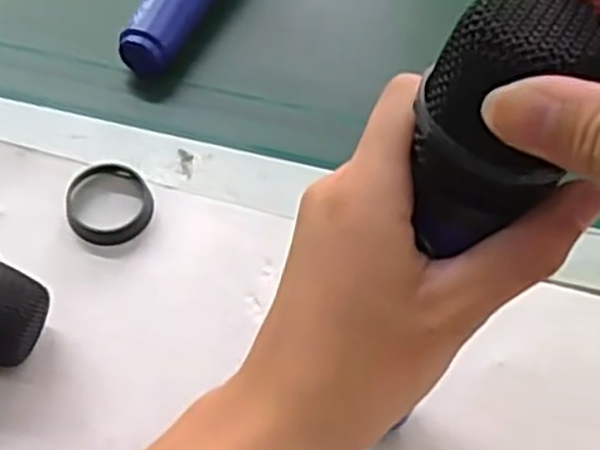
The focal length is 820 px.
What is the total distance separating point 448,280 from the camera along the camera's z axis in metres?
0.244

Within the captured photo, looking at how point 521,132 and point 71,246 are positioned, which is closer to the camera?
point 521,132

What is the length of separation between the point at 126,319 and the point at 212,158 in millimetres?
107

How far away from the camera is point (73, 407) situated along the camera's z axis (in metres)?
0.361

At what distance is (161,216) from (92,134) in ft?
0.224

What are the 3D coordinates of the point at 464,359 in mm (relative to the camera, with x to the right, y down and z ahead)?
(77, 63, 382)

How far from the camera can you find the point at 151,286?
39.7 cm

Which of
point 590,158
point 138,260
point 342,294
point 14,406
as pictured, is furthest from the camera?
point 138,260

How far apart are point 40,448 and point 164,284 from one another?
0.096 metres

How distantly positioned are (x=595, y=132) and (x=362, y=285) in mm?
79

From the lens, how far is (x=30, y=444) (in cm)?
34.8

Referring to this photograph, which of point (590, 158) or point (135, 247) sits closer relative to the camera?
point (590, 158)

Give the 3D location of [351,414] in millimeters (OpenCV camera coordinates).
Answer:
(15, 57, 243)

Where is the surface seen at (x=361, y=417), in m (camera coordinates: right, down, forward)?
(0.018, 0.058, 0.244)

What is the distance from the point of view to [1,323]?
1.137ft

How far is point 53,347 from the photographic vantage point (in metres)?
0.375

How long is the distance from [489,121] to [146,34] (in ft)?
1.016

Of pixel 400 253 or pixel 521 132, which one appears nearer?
pixel 521 132

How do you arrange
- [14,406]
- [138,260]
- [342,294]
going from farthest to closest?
[138,260] > [14,406] > [342,294]

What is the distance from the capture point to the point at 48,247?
0.404 meters

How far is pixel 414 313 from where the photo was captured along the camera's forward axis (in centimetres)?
24.3

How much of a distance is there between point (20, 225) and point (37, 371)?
8.3 cm

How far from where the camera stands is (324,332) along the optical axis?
0.790 feet
